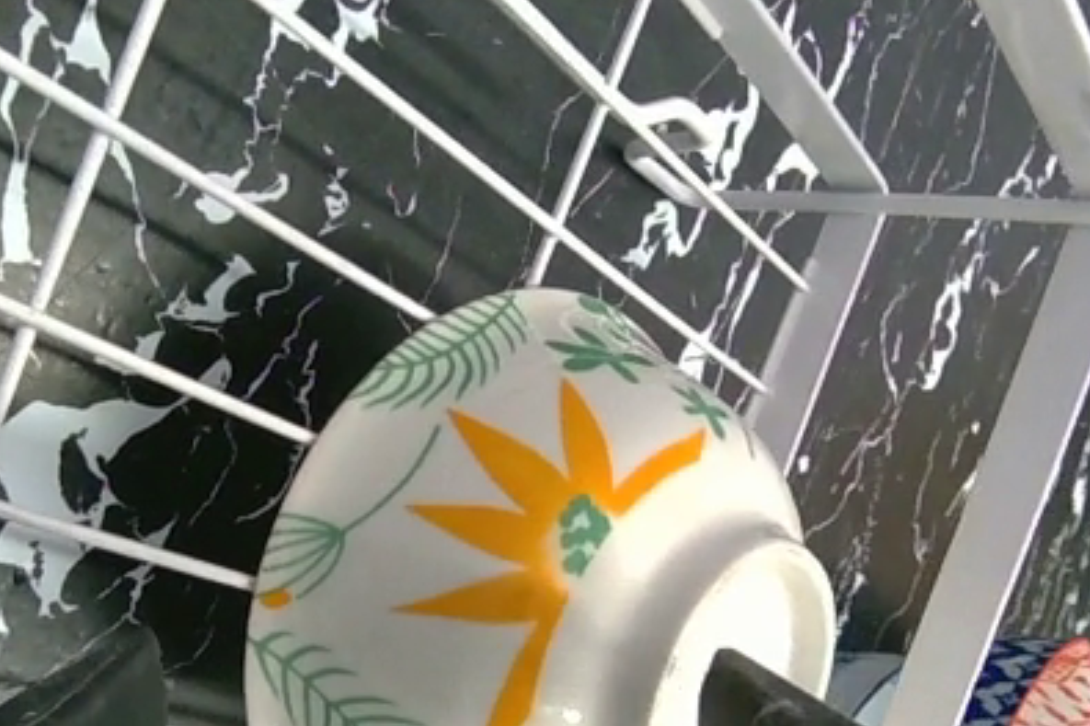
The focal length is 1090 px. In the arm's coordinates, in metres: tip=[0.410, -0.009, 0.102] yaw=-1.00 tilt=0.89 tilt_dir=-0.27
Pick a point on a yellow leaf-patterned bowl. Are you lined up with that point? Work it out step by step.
Yellow leaf-patterned bowl: at (528, 531)
Where the gripper would land, going straight down: (339, 618)
Gap right in the image ≈ 0.021 m
Gap up in the image ≈ 0.014 m
Image right, in the arm's axes = (cos(yaw), sin(yaw)) = (cos(-1.00), sin(-1.00)) = (0.540, -0.841)
Image up, in the arm's axes = (-sin(yaw), cos(yaw)) = (0.841, 0.540)
Move = gap right × image right + gap up × image up = 0.021 × (0.540, -0.841) + 0.014 × (0.841, 0.540) = (0.023, -0.010) m
Target = tip + move = (0.410, -0.009) + (0.023, -0.010) = (0.433, -0.019) m
Length of the move = √(0.023² + (-0.010)²) = 0.025 m
Lined up (within 0.02 m)? 0.025 ≥ 0.02, so no
